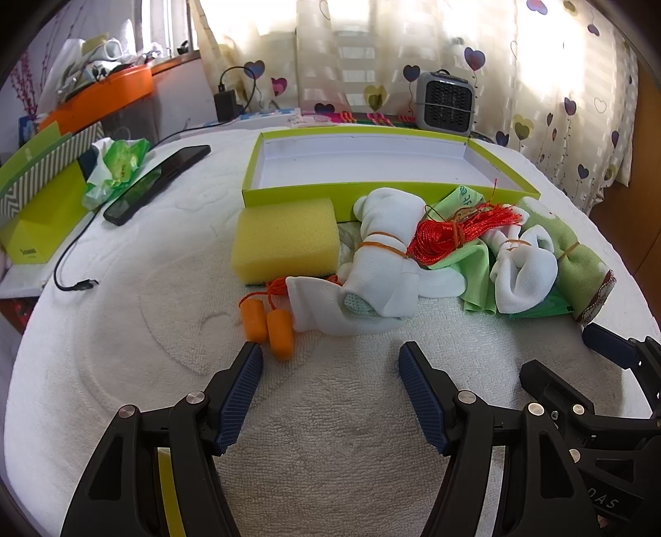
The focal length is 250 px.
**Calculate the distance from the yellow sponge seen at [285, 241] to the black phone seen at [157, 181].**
About 22.8 centimetres

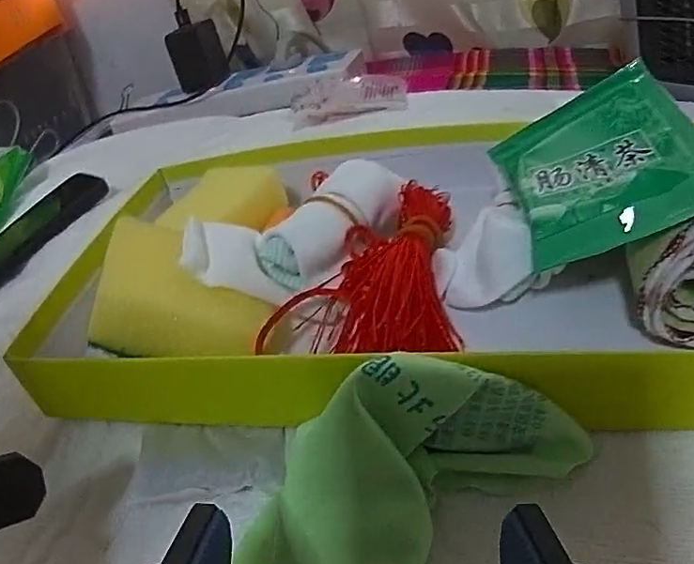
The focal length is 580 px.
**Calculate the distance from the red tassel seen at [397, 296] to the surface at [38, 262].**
About 26.5 centimetres

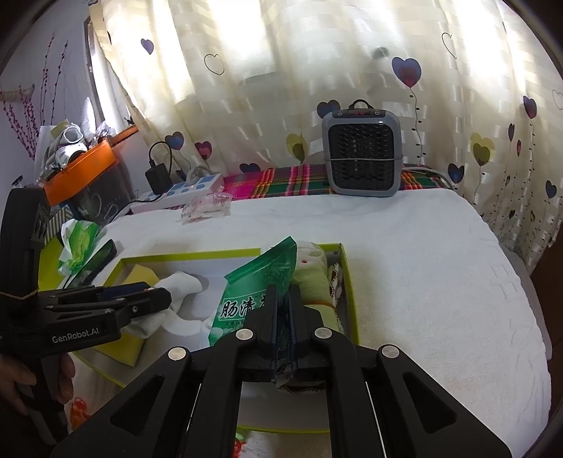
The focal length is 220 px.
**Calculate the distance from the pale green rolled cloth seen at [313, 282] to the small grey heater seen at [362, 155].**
About 21.7 centimetres

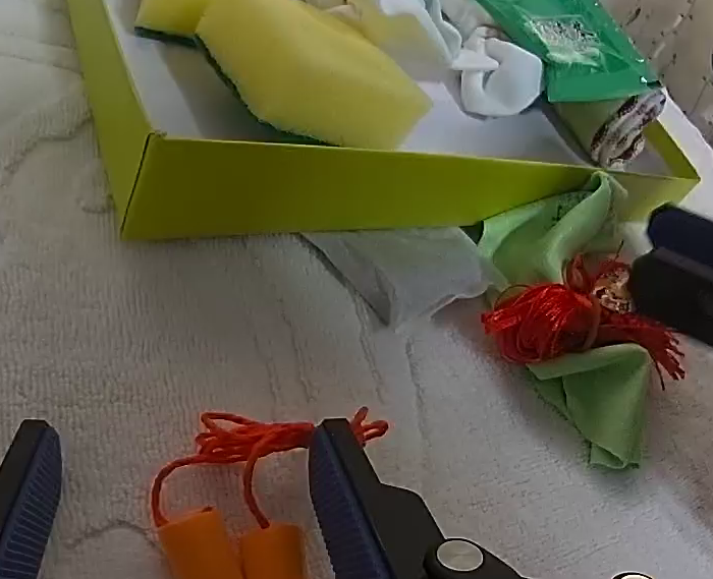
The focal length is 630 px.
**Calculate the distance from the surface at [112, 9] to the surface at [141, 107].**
About 10.3 centimetres

